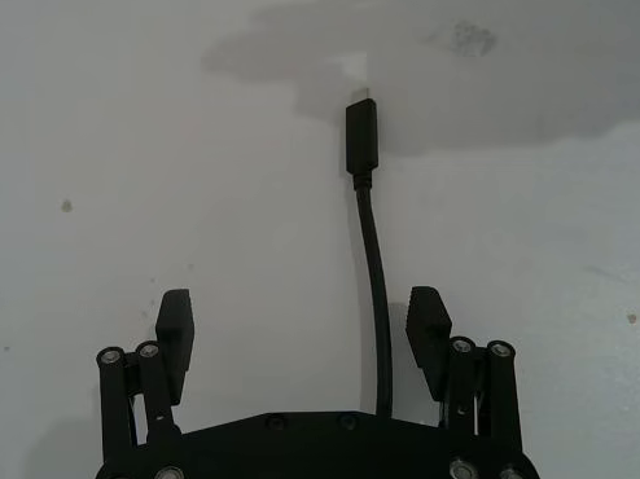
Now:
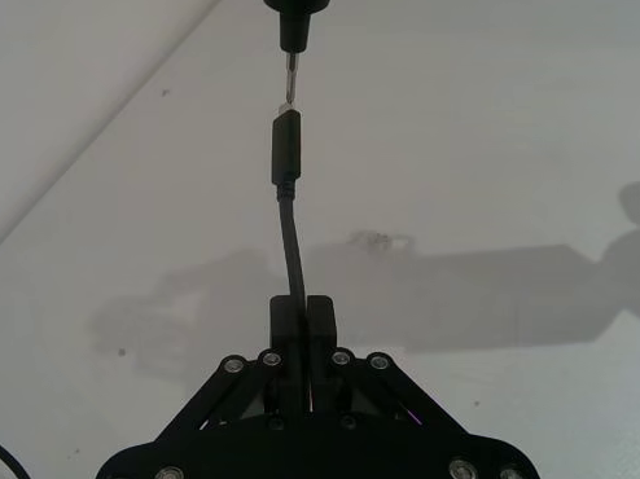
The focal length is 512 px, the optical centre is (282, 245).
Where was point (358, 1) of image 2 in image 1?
out of view
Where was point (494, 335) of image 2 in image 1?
out of view
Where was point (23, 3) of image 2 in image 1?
out of view
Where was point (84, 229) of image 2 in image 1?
[11, 12]
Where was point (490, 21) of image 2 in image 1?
out of view
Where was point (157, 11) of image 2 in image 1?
out of view
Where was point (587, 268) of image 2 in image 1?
out of view
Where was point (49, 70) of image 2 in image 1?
out of view
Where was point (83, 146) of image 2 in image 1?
out of view
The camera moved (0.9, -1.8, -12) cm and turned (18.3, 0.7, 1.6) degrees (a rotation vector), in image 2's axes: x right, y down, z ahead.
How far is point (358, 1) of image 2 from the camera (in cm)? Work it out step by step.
In image 1: out of view, so can't triangulate
Depth by eye ≈ 55.6 cm
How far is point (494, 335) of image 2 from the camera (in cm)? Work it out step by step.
In image 1: out of view, so can't triangulate
Depth by eye ≈ 28.9 cm
